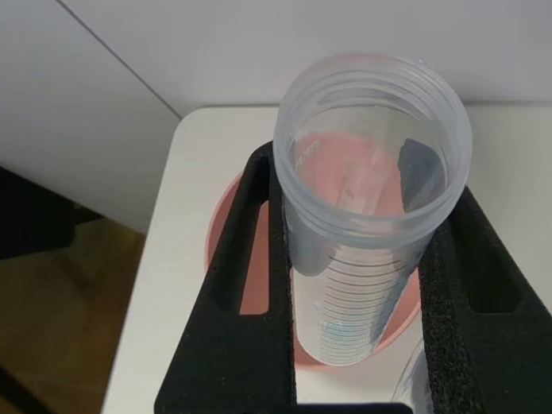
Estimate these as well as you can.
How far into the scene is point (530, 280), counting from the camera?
34.7 cm
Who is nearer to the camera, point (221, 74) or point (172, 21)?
Point (172, 21)
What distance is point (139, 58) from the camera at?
40.6 cm
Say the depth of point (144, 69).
42.2 cm
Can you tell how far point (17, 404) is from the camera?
101.2 cm
